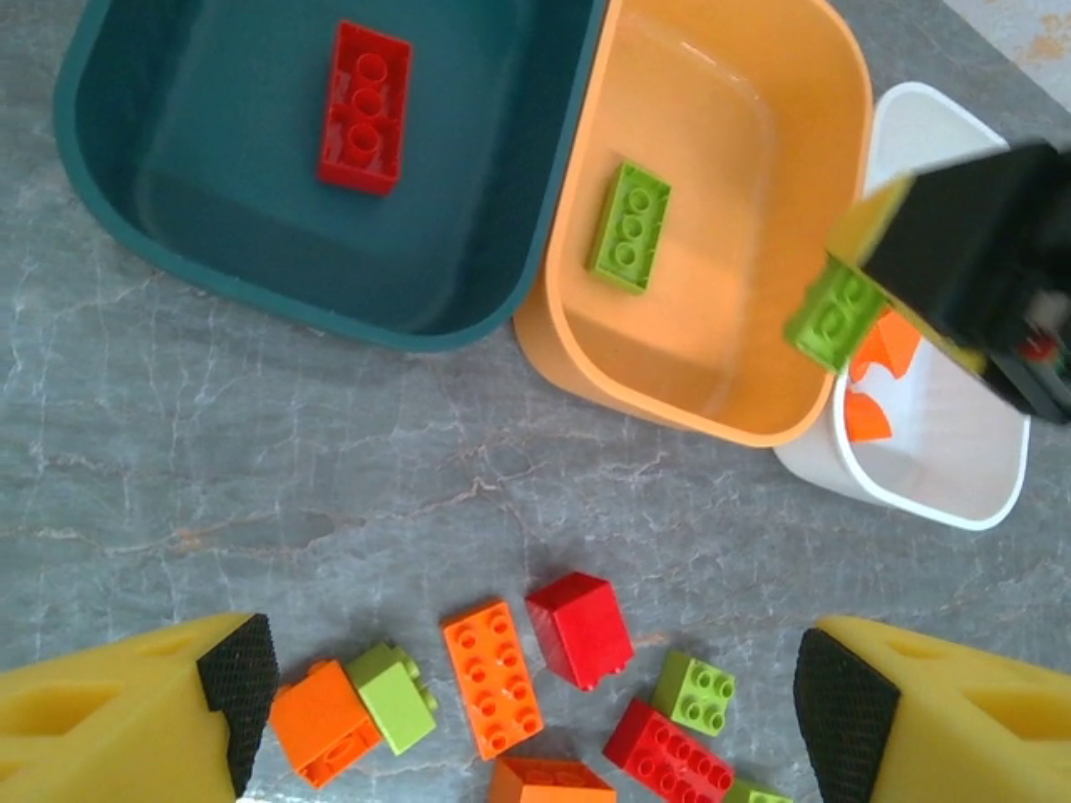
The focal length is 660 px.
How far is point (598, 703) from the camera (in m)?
0.33
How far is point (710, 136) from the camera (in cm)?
38.4
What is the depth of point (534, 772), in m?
0.29
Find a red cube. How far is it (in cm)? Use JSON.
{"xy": [578, 619], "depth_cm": 29.2}
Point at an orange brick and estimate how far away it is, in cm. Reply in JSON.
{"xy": [499, 701], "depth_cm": 29.5}
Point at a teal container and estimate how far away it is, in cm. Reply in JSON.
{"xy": [191, 101], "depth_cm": 26.7}
